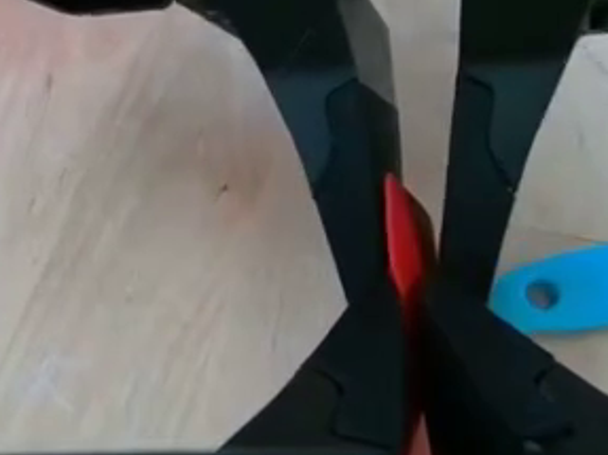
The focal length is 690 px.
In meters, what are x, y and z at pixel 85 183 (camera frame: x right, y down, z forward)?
(-0.057, -0.012, 0.182)

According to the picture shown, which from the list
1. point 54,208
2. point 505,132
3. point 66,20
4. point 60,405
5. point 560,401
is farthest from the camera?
point 66,20

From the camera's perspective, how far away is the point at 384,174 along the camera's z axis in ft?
0.392

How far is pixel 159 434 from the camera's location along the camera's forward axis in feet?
0.502

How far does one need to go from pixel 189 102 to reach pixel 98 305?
60mm

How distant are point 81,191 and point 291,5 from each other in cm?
9.8

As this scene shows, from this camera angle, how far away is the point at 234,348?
159 millimetres

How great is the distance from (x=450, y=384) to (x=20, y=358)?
0.119m

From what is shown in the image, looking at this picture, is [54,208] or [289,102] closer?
[289,102]

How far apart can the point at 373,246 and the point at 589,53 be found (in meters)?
0.106

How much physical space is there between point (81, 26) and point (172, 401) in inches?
4.58

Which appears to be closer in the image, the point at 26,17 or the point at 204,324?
the point at 204,324

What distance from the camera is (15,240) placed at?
0.177 meters

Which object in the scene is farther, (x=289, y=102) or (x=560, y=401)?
(x=289, y=102)

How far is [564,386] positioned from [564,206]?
10.3 centimetres

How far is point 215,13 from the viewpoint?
11.2cm

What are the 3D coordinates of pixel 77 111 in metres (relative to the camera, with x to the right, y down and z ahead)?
(-0.063, -0.033, 0.192)

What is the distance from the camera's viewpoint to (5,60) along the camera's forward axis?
20.3 centimetres

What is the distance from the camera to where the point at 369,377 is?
2.84 inches

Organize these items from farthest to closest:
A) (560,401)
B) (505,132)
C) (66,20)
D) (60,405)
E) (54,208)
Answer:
(66,20) > (54,208) > (60,405) > (505,132) > (560,401)

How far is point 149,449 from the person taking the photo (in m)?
0.152

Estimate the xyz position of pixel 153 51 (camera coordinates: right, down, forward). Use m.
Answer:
(-0.043, -0.051, 0.198)

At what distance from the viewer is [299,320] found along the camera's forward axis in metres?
0.160
